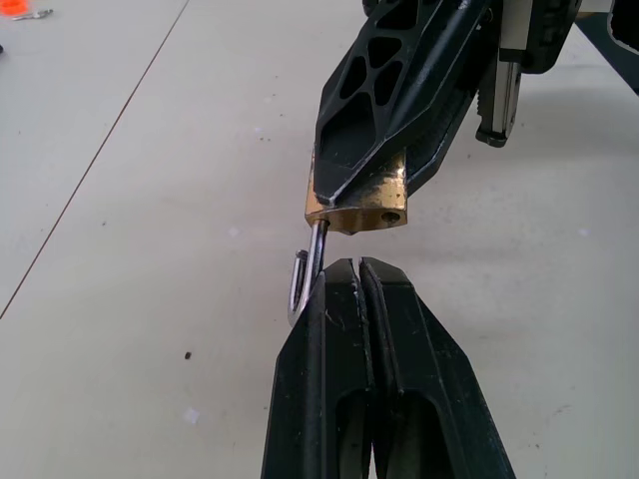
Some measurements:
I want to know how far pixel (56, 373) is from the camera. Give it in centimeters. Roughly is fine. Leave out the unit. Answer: 16
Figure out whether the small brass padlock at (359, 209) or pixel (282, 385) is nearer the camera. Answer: pixel (282, 385)
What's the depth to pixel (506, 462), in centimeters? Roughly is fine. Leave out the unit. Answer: 5
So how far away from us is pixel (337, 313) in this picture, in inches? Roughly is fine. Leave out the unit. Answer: 3
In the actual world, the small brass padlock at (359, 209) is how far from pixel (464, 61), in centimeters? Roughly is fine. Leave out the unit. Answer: 5
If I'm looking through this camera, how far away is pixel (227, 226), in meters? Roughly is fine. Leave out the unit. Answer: 0.21
